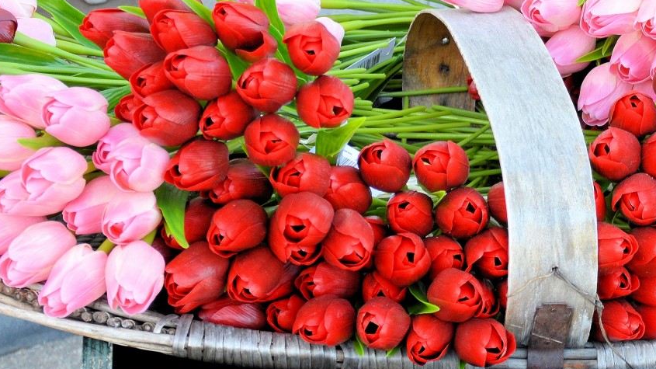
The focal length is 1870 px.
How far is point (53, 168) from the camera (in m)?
0.975
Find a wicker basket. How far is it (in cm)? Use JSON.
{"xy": [532, 252], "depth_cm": 98.5}
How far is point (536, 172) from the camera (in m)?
0.988
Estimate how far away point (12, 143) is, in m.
0.994
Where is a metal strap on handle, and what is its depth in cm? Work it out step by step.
Position in the image: (522, 151)
Opposite edges: (466, 11), (588, 336)
Span in pixels = √((588 − 466)² + (336 − 11)²) = 347 px
Real span ≈ 18.6 cm
Depth = focal length × real span ÷ span in pixels = 1870 × 18.6 ÷ 347 = 100.2 cm
